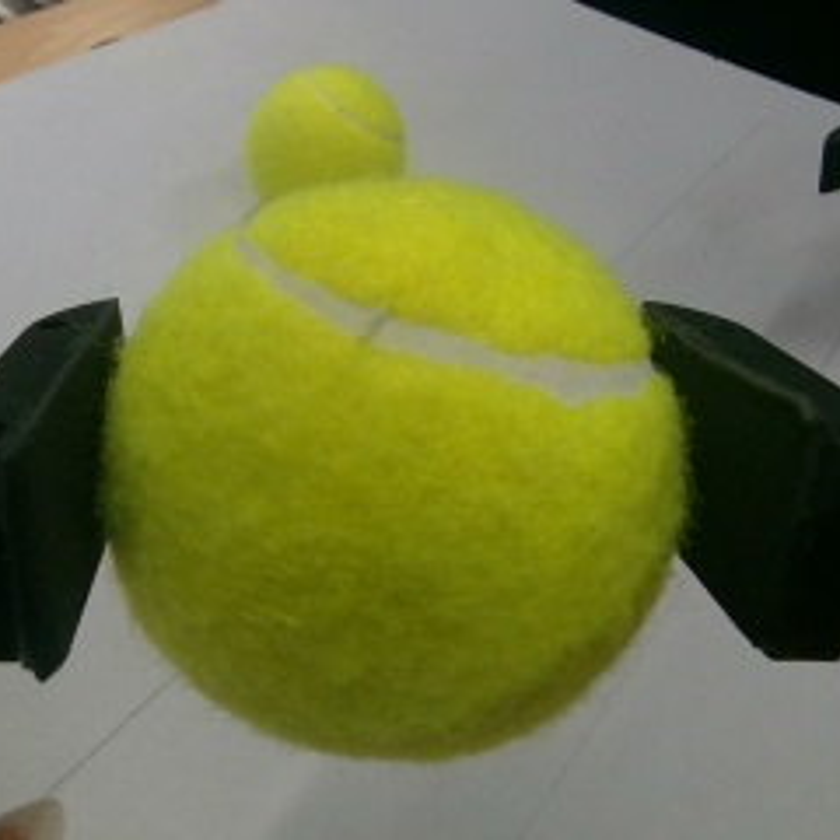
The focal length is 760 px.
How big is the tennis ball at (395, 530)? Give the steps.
True size: about 5.3 cm
Endpoints: (395, 180), (395, 757)
Apparent size = 757 - 180 = 577 px
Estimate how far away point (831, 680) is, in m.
0.22
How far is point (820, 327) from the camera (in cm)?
32.3
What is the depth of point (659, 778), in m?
0.20
